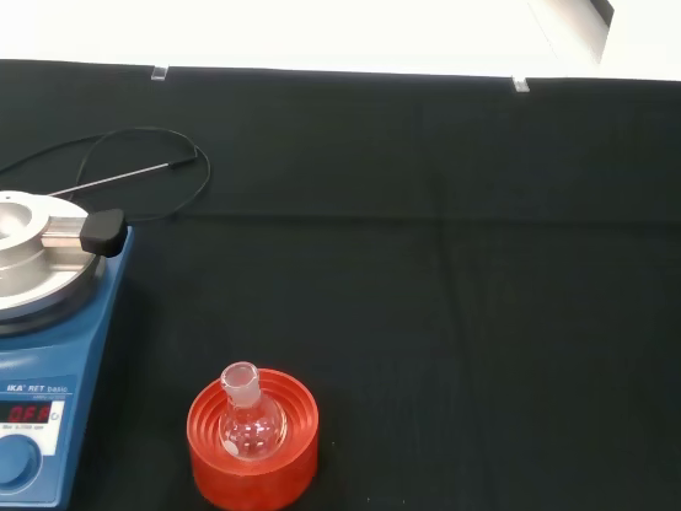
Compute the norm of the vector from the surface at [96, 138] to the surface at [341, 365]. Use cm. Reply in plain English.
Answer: The distance of the surface at [96, 138] from the surface at [341, 365] is about 44.1 cm.
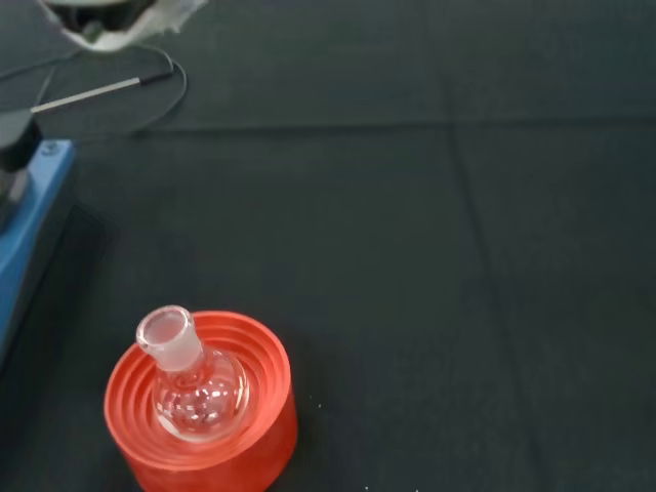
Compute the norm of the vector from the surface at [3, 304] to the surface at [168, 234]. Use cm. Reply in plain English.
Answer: The distance of the surface at [3, 304] from the surface at [168, 234] is about 13.0 cm.
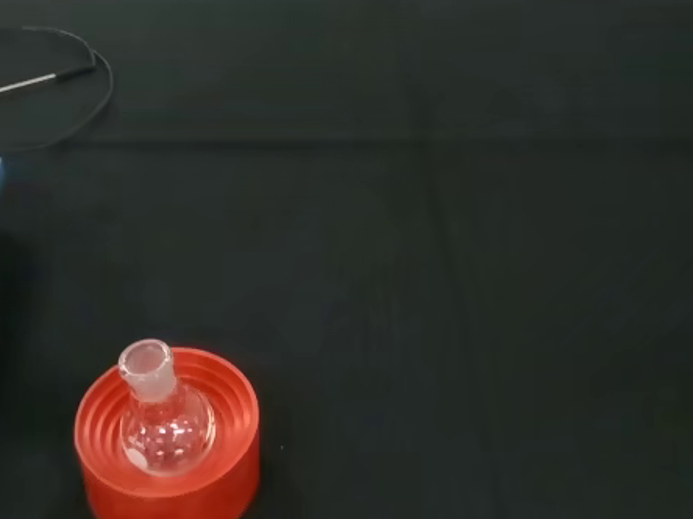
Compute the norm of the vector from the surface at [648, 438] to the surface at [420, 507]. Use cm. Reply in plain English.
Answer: The distance of the surface at [648, 438] from the surface at [420, 507] is about 14.6 cm.
